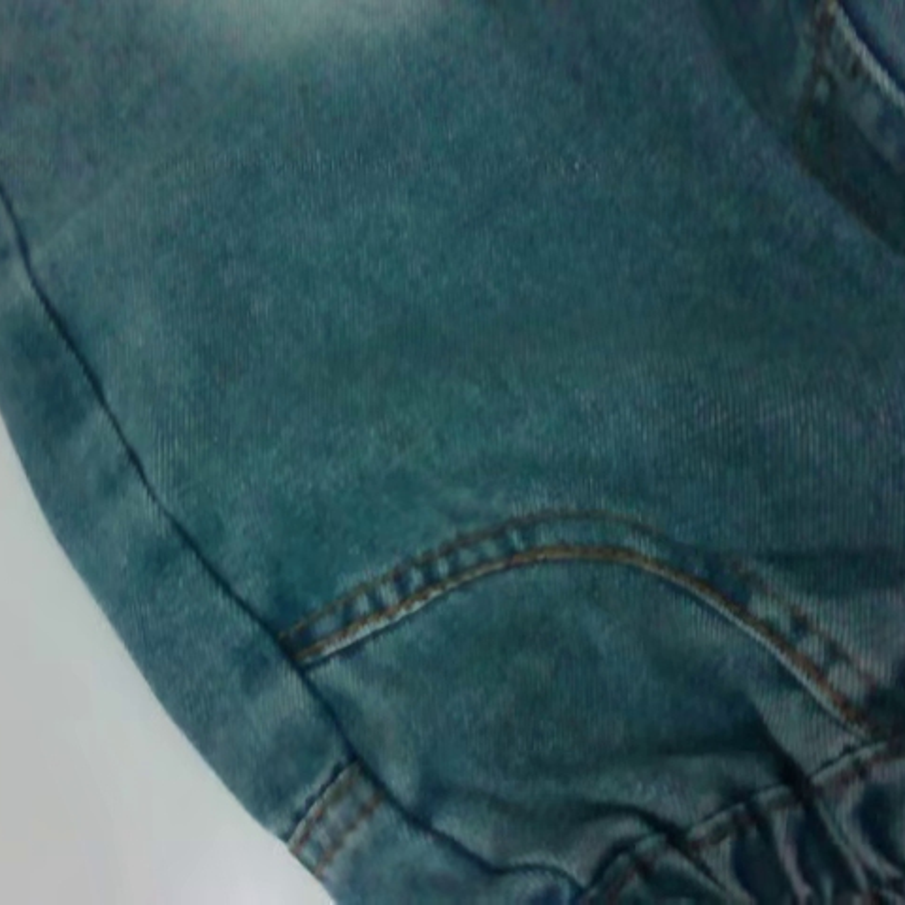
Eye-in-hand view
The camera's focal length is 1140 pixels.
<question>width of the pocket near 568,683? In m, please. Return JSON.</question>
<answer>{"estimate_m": 0.104}</answer>
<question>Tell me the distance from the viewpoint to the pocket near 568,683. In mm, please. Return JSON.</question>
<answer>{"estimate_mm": 280}</answer>
